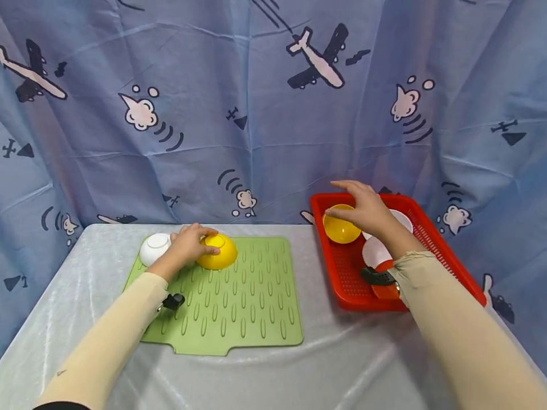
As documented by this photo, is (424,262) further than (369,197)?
No

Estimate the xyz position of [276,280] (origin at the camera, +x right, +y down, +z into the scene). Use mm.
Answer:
(4, 200, 662)

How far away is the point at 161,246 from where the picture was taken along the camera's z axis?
0.644 meters

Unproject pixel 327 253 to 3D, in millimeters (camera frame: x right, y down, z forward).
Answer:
(110, 113, 604)

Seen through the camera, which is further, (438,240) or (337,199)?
(337,199)

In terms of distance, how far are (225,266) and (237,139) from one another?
0.349 meters

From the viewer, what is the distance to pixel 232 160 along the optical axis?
69.9 cm

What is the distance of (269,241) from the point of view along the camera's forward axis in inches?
29.29

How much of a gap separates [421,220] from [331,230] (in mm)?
210

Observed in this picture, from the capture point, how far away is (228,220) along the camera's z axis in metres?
0.795

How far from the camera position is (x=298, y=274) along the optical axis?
0.684m

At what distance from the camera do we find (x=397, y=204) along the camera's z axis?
0.794 metres

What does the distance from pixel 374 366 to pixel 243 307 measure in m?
0.268

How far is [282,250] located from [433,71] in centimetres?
54.4

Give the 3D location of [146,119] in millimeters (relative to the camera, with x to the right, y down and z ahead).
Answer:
(-292, -217, 589)

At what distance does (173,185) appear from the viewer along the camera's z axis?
0.702m

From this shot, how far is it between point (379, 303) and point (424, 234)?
0.261 m

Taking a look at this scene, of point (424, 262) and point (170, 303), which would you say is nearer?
point (424, 262)

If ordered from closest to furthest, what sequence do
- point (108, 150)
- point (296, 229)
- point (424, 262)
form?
point (424, 262) → point (108, 150) → point (296, 229)

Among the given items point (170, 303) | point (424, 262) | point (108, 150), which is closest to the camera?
point (424, 262)

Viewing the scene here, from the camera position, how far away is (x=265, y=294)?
24.72 inches

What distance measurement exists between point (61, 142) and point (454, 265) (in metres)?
0.954

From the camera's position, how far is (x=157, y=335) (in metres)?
0.525
